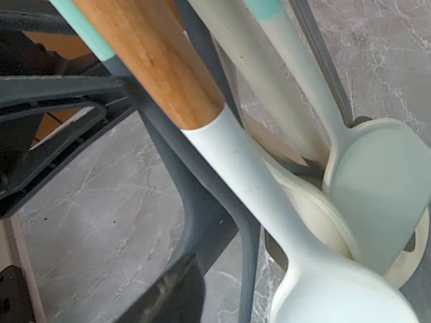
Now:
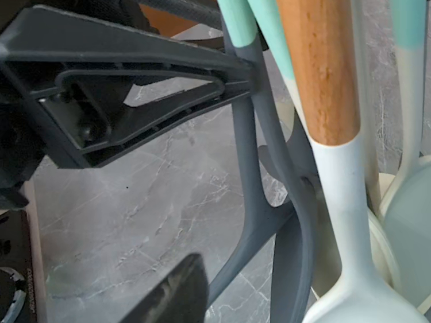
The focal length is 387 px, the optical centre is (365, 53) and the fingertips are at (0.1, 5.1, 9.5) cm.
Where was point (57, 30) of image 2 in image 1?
out of view
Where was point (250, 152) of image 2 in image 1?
[175, 162]
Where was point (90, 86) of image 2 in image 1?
out of view
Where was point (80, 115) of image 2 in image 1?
out of view
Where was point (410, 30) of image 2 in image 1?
[259, 0]
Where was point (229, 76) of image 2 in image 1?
[106, 97]
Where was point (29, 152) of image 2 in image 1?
out of view
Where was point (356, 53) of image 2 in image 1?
[200, 35]
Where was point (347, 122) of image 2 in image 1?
[200, 102]
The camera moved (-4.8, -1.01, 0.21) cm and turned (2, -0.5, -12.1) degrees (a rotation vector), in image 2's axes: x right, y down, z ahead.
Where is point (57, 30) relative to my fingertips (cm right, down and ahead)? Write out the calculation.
Same point in image 1: out of view, so can't triangulate
Depth ≈ 13.0 cm
Right of the camera = (x - centre x) * depth / focal length = (57 - 365) * 13.0 / 387 = -10.3 cm
Down from the camera = (y - centre y) * depth / focal length = (30 - 53) * 13.0 / 387 = -0.8 cm
From the fingertips = (right, down, depth) - fingertips = (-10.3, -0.8, 13.0) - (0.1, 5.1, 9.5) = (-10.4, -5.9, 3.5) cm
Between the fingers? no
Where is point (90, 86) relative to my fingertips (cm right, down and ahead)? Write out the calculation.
Same point in image 1: out of view, so can't triangulate
Depth ≈ 14.7 cm
Right of the camera = (x - centre x) * depth / focal length = (90 - 365) * 14.7 / 387 = -10.4 cm
Down from the camera = (y - centre y) * depth / focal length = (86 - 53) * 14.7 / 387 = 1.3 cm
From the fingertips = (right, down, depth) - fingertips = (-10.4, 1.3, 14.7) - (0.1, 5.1, 9.5) = (-10.5, -3.8, 5.2) cm
Between the fingers? no
